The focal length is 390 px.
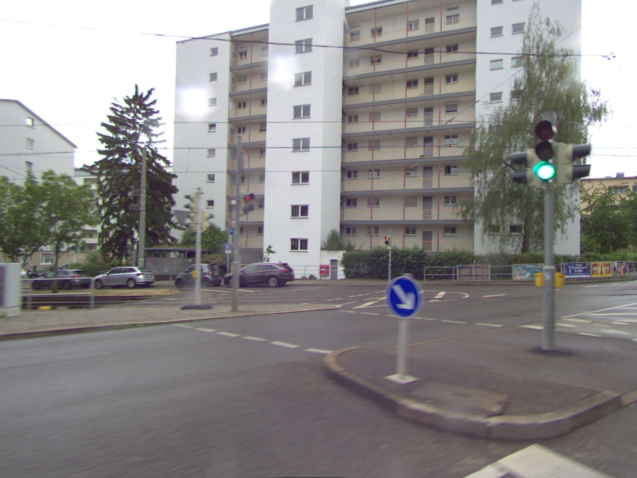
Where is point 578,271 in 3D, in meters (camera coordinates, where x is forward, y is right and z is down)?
(24.60, 16.01, 1.94)

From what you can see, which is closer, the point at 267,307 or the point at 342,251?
the point at 267,307

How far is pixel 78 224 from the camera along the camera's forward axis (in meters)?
22.0

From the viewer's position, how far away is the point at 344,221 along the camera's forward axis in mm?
40037

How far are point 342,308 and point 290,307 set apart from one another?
1.34 meters

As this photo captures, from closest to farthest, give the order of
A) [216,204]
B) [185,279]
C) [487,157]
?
[185,279] < [487,157] < [216,204]

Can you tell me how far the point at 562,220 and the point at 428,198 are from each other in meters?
11.0

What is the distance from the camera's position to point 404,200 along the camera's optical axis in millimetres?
38258

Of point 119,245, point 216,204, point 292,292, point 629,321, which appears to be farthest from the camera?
point 216,204

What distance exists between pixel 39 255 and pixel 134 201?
1089 inches

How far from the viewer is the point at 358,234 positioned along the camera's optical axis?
39.6 meters

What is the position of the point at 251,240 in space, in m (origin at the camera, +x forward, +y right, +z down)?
(43.43, -7.52, 0.13)

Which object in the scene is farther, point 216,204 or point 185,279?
point 216,204

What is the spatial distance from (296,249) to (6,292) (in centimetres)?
2480

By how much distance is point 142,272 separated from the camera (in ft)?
87.0

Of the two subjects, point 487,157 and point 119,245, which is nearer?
point 487,157

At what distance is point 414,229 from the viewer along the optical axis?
37.8 m

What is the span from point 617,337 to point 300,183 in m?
28.3

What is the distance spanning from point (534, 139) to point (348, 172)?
37.8 meters

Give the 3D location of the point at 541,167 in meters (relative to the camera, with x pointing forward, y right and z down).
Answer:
(5.70, 3.18, -0.97)

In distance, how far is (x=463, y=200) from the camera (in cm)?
3242

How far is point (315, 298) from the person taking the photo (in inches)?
501

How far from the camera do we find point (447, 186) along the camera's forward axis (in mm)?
35527
